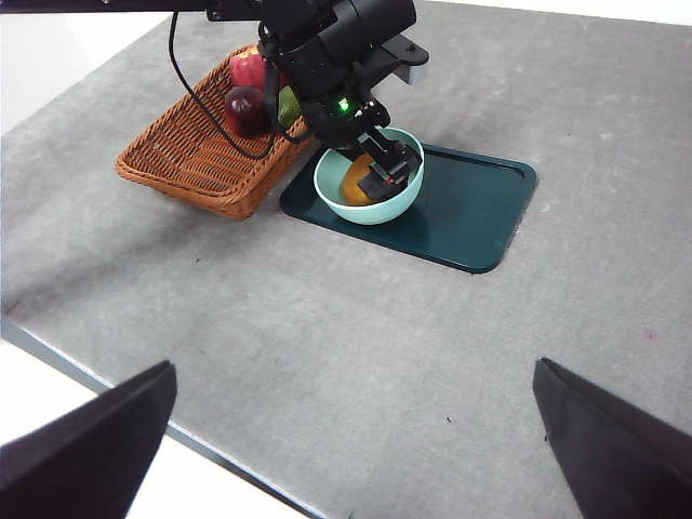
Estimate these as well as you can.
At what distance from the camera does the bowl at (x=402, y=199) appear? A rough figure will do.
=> ~0.49 m
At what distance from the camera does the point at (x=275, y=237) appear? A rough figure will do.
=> ~0.56 m
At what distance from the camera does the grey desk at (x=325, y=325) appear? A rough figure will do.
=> ~0.47 m
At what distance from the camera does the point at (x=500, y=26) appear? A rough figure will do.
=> ~0.76 m
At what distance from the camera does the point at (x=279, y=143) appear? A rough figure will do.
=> ~0.57 m
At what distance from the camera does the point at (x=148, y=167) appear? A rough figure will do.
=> ~0.62 m
